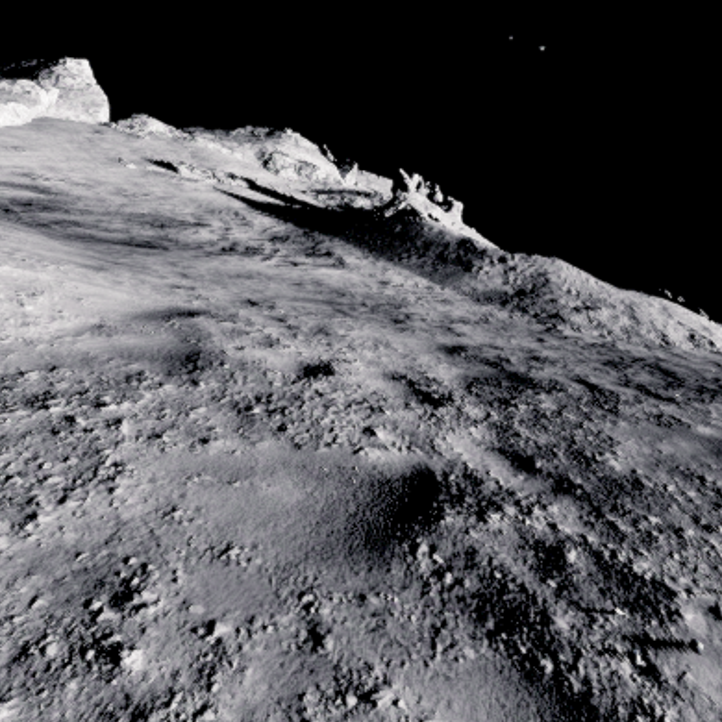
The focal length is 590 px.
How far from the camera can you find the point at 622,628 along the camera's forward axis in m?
2.55

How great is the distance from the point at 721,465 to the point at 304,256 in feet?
68.3

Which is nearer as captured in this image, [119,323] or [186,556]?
[186,556]

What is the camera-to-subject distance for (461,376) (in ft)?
22.8

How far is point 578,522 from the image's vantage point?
11.4 ft

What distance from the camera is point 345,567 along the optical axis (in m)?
2.60

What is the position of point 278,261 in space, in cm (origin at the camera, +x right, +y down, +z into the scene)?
(-279, -347, 2013)

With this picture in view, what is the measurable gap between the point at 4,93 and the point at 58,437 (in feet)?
142

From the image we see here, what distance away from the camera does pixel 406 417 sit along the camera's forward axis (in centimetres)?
473

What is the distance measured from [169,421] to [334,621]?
1.88m

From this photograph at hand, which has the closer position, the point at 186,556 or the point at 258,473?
the point at 186,556

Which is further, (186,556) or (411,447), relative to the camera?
(411,447)

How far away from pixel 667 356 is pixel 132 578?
16460mm

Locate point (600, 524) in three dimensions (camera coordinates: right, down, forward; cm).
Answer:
(138, 92, 350)

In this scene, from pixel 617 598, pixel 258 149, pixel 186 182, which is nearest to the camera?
pixel 617 598

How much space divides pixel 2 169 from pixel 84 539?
27746mm

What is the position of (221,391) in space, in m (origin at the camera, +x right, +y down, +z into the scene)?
(-1.00, 0.19, 4.37)

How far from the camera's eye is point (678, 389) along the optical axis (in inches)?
358

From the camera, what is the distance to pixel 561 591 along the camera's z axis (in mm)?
2713

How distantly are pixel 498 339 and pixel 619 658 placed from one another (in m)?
9.52

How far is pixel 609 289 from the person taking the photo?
92.0ft

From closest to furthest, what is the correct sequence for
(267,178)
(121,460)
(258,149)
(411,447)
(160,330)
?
(121,460)
(411,447)
(160,330)
(267,178)
(258,149)

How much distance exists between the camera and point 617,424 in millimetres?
5787
